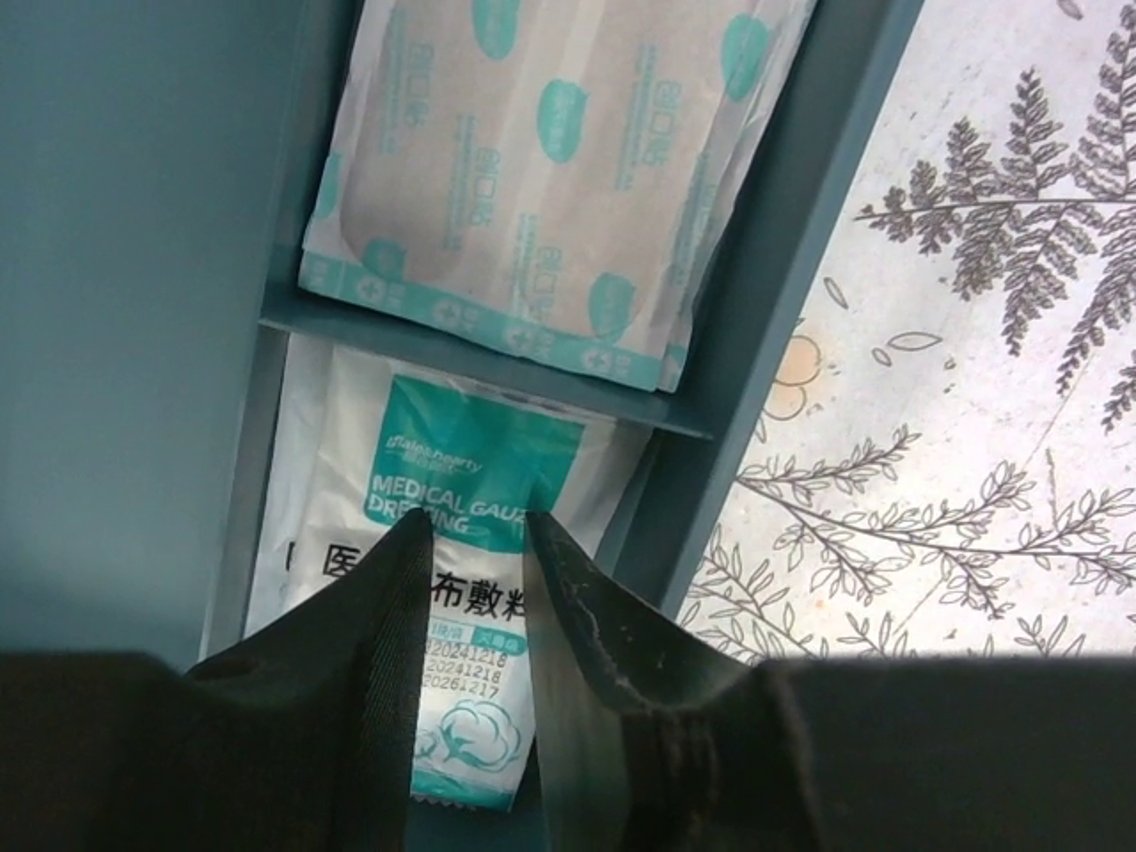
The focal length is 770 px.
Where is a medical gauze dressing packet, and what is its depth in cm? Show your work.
Location: (544, 116)
Edge pixels: (342, 98), (717, 193)
Size in the image = sqrt((717 - 342)^2 + (193 - 98)^2) = 387 px
True size ≈ 6.3 cm
Distance from the camera = focal length * true size / size in the image = 770 * 6.3 / 387 = 12.5 cm
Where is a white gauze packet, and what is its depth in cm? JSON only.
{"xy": [439, 444], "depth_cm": 14.0}
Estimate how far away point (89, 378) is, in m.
0.148
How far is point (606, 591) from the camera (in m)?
0.101
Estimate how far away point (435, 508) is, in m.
0.145
